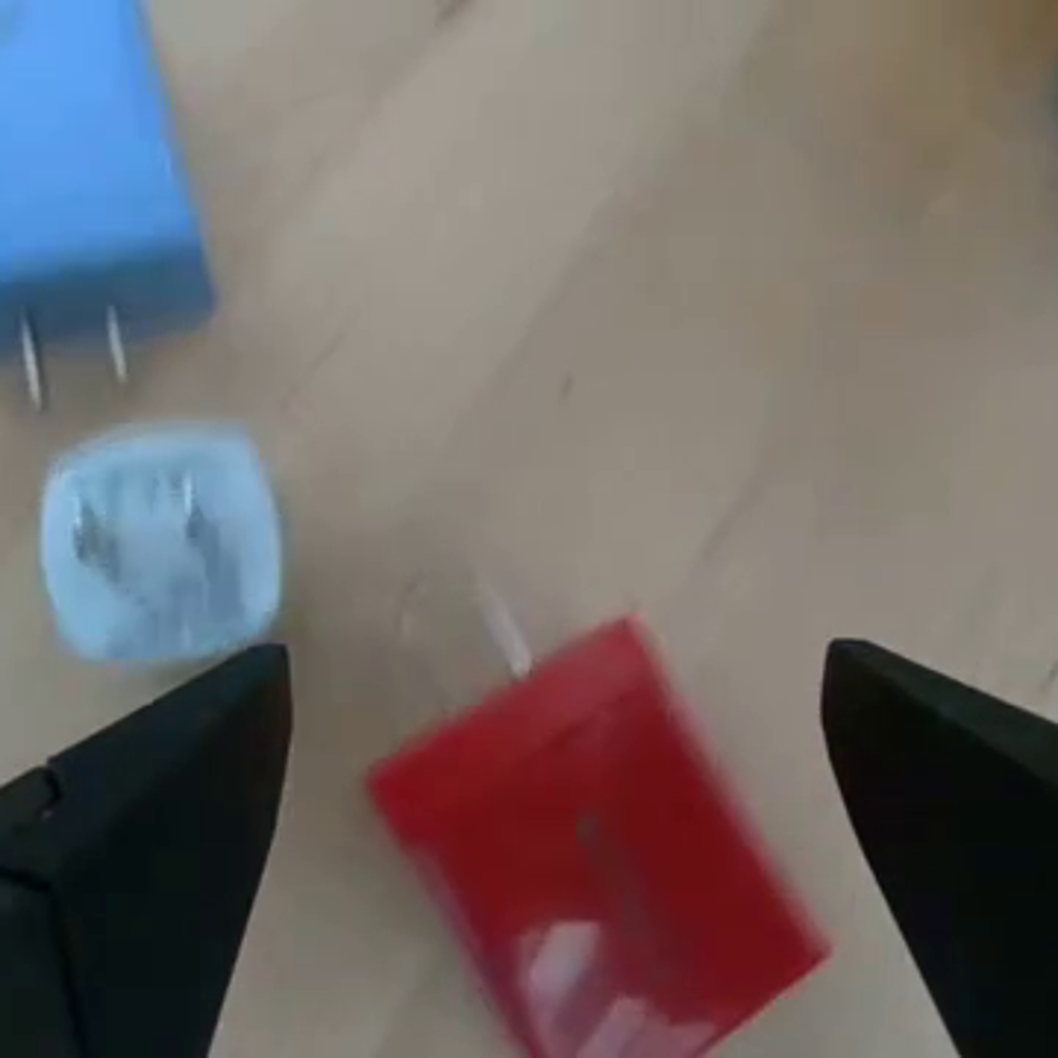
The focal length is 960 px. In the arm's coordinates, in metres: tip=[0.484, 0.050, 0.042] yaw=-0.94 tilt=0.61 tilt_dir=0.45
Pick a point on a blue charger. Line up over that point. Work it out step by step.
Blue charger: at (24, 174)
Going straight down, the gripper lands at: (530, 702)
Error right in the image: about -0.074 m
Error up in the image: about 0.075 m
Image right, in the arm's axes = (cos(yaw), sin(yaw)) = (cos(-0.94), sin(-0.94)) = (0.590, -0.808)
Image up, in the arm's axes = (-sin(yaw), cos(yaw)) = (0.808, 0.590)
Move = error right * image right + error up * image up = -0.074 * (0.590, -0.808) + 0.075 * (0.808, 0.590) = (0.017, 0.104) m
Goal = tip + move = (0.484, 0.050) + (0.017, 0.104) = (0.501, 0.154) m
Length of the move = sqrt(0.017^2 + 0.104^2) = 0.105 m
Lined up before moving (within 0.02 m)? 0.105 >= 0.02, so no
